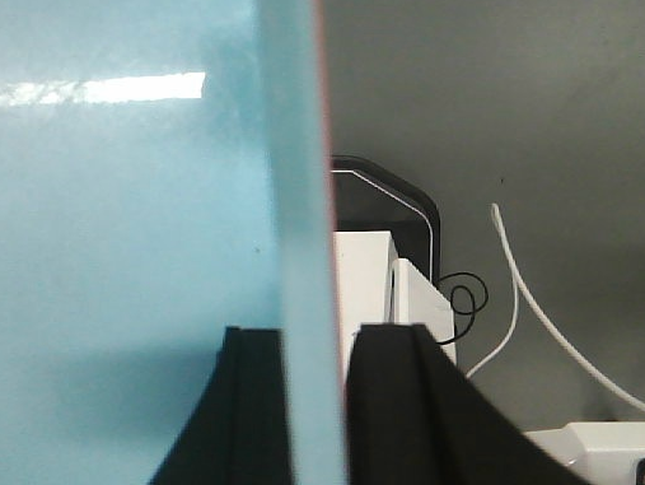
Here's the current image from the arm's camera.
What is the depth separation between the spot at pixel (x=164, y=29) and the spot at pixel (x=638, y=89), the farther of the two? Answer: approximately 30.9 inches
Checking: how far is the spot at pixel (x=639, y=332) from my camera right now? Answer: approximately 39.1 inches
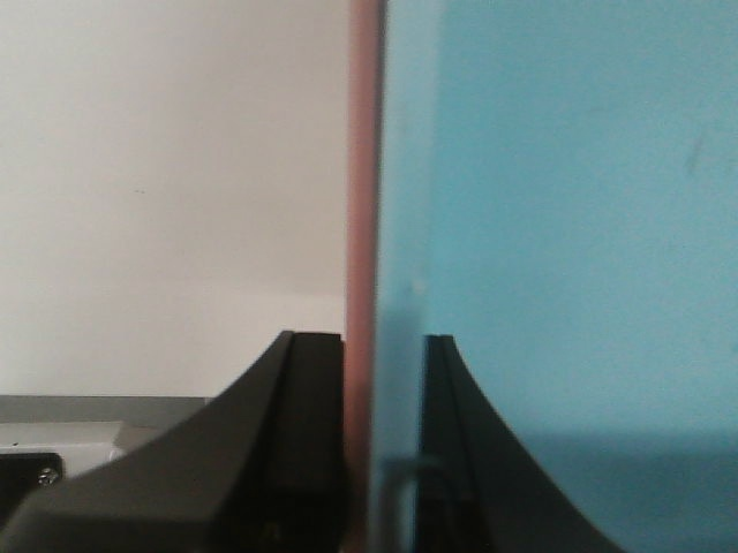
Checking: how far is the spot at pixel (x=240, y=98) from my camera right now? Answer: approximately 10.1 inches
